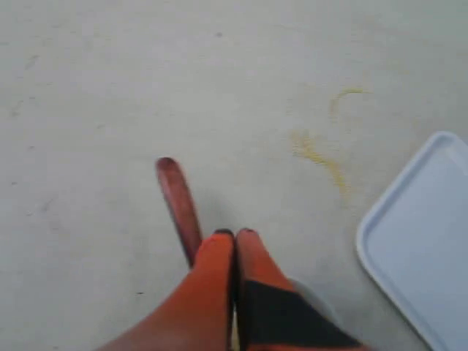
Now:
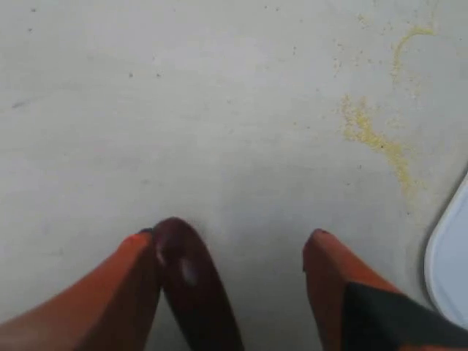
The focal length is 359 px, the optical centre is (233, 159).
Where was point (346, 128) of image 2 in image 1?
[294, 148]
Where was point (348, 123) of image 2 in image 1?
[296, 145]
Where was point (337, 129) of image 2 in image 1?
[287, 148]
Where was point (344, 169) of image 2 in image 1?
[292, 173]
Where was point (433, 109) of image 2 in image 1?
[364, 140]
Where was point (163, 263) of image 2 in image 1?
moved
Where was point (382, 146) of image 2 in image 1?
[322, 161]
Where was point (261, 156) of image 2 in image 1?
[234, 159]
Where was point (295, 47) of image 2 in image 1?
[257, 100]
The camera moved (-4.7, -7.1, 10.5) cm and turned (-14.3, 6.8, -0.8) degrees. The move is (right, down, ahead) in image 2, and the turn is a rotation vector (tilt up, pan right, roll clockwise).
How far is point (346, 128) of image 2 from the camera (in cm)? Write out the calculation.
In image 1: (294, 148)
Lens distortion: small
With the camera's turn undone = (294, 148) rotated by (14.3, -6.8, 0.8) degrees = (253, 57)
Shift in x = 253 - 346 = -93 px
Pixels from centre = 253 - 233 = 20 px
Depth = (focal length × move right - pixels from centre × move ahead) / shift = (359 × (-4.7) - 20 × 10.5) / (-93) = (-1687.3 - 210) / (-93) = -1897.3 / (-93) = 20.4 cm
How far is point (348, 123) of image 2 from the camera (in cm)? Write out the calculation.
In image 1: (296, 145)
Lens distortion: small
With the camera's turn undone = (296, 145) rotated by (14.3, -6.8, 0.8) degrees = (255, 54)
Shift in x = 255 - 348 = -93 px
Pixels from centre = 255 - 233 = 22 px
Depth = (focal length × move right - pixels from centre × move ahead) / shift = (359 × (-4.7) - 22 × 10.5) / (-93) = (-1687.3 - 231) / (-93) = -1918.3 / (-93) = 20.6 cm
